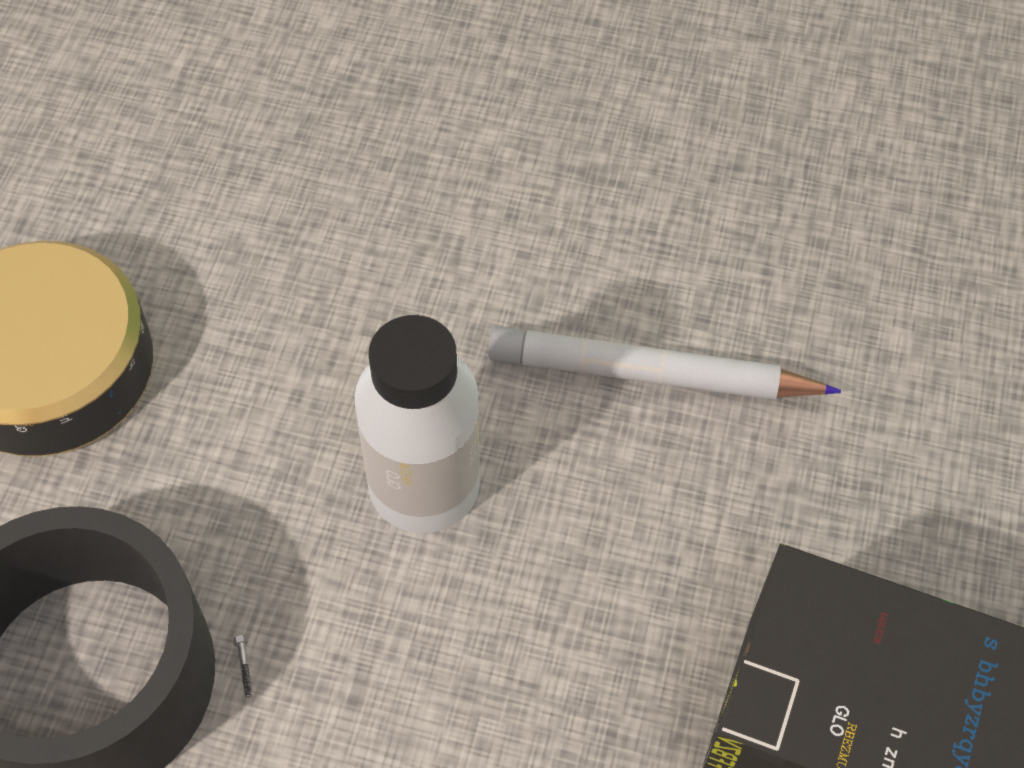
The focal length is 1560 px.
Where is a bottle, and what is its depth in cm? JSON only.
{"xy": [418, 426], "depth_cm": 53.8}
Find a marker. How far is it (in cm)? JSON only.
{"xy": [650, 364], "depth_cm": 62.8}
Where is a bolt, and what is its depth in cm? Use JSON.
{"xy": [246, 680], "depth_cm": 57.0}
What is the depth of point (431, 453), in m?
0.55
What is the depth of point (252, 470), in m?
0.62
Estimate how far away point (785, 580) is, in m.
0.52
